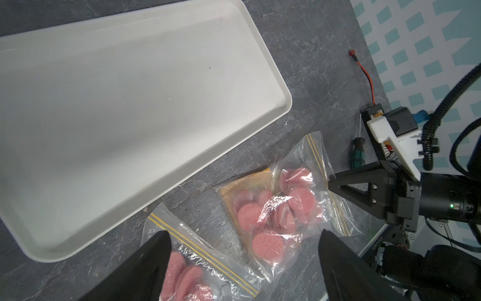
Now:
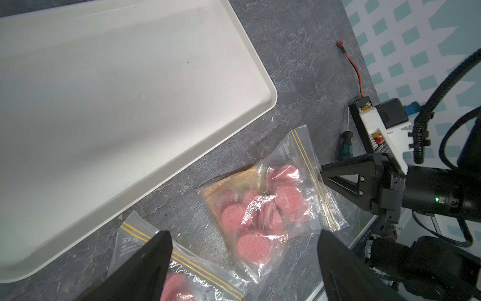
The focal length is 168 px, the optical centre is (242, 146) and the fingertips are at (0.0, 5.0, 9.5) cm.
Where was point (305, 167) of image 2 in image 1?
[318, 171]
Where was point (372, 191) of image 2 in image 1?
[386, 199]
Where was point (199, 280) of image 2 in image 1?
[216, 274]
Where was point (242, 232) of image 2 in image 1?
[258, 230]
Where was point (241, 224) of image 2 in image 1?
[258, 222]
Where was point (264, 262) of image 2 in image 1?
[278, 261]
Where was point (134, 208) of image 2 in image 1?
[159, 201]
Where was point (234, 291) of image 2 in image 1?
[249, 287]
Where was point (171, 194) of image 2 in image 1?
[191, 191]
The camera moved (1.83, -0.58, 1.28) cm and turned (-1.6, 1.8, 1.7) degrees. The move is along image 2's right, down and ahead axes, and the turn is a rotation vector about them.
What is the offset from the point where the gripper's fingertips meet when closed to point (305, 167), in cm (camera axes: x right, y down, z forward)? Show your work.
In image 1: (318, 171)
Lens distortion: small
Corrected for the turn = (318, 171) rotated by (1.6, -1.8, -1.7) degrees = (312, 164)
Disparity in x = 312 - 305 = 7 px, too small to triangulate
Depth ≈ 29.6 cm
Right of the camera ≈ 11.0 cm
Down from the camera ≈ 3.5 cm
Offset = (right, down, depth) - fingertips = (11.0, 3.5, 29.6) - (0.0, 5.0, 9.5) = (11.0, -1.5, 20.1) cm
Would the fingertips close on that exact spot? no
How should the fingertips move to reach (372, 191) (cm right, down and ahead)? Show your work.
In image 1: (386, 199)
Lens distortion: small
Corrected for the turn = (386, 199) rotated by (1.6, -1.8, -1.7) degrees = (377, 189)
Disparity in x = 377 - 372 = 5 px, too small to triangulate
Depth ≈ 23.8 cm
Right of the camera ≈ 18.4 cm
Down from the camera ≈ 6.0 cm
Offset = (right, down, depth) - fingertips = (18.4, 6.0, 23.8) - (0.0, 5.0, 9.5) = (18.4, 1.0, 14.3) cm
Would the fingertips close on that exact spot? no
